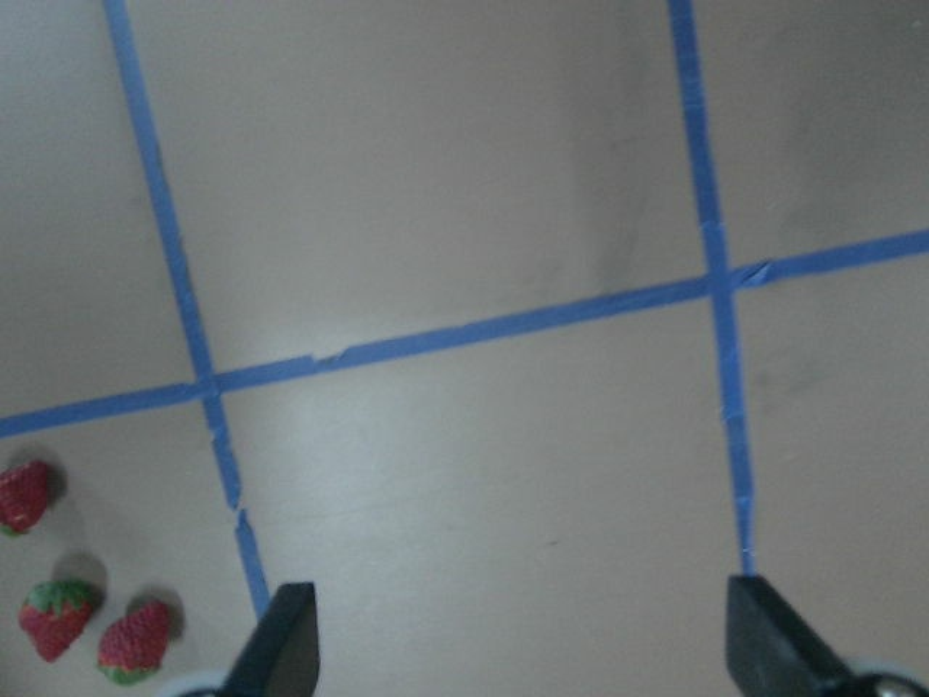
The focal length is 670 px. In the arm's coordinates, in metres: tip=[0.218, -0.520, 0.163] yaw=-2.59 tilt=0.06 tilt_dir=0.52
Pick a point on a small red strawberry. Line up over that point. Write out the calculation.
Small red strawberry: at (55, 610)
Spot straight below the gripper: (517, 436)
Offset right in the image ≈ -0.225 m
Offset up in the image ≈ -0.082 m
Image right, in the arm's axes = (cos(yaw), sin(yaw)) = (cos(-2.59), sin(-2.59)) = (-0.852, -0.524)
Image up, in the arm's axes = (-sin(yaw), cos(yaw)) = (0.524, -0.852)
Move = offset right · image right + offset up · image up = -0.225 · (-0.852, -0.524) + (-0.082) · (0.524, -0.852) = (0.149, 0.188) m
Goal = tip + move = (0.218, -0.520) + (0.149, 0.188) = (0.367, -0.332) m
Distance to move = √(0.149² + 0.188²) = 0.240 m
Lined up before the move (within 0.02 m)? 0.240 ≥ 0.02, so no
